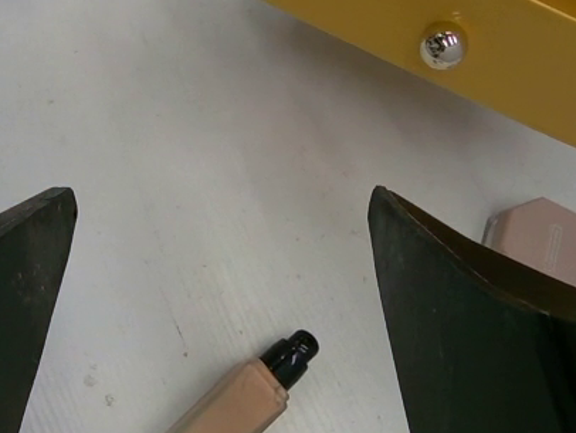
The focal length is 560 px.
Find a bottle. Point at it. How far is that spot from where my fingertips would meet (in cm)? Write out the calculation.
Where the fingertips would meet: pixel (220, 204), depth ~ 14.9 cm
Bottle: pixel (234, 406), depth ~ 28.8 cm
Forward = object depth - fingertip depth = 28.8 - 14.9 = 13.9 cm
Right of the fingertips ~ 0.1 cm
Down from the fingertips ~ 12.1 cm
Straight-line distance = sqrt(forward**2 + right**2 + down**2) = sqrt(13.9**2 + 0.1**2 + 12.1**2) = 18.4 cm
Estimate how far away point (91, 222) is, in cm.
34.6
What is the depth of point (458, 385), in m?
0.091
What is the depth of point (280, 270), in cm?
35.0
